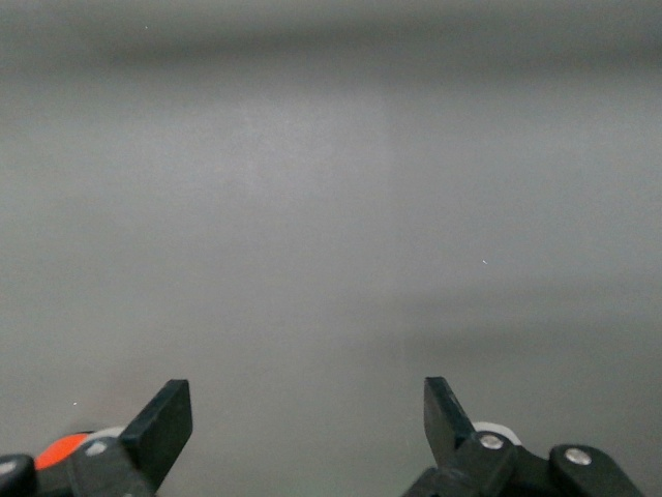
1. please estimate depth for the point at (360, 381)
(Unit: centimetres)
65.1 centimetres
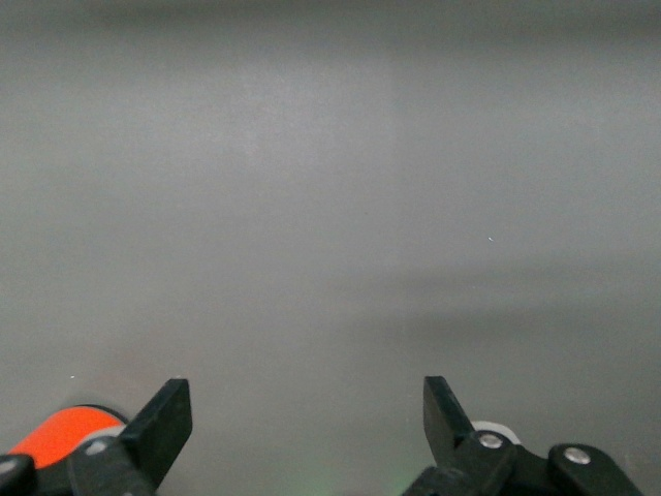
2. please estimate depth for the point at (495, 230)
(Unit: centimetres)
59.6 centimetres
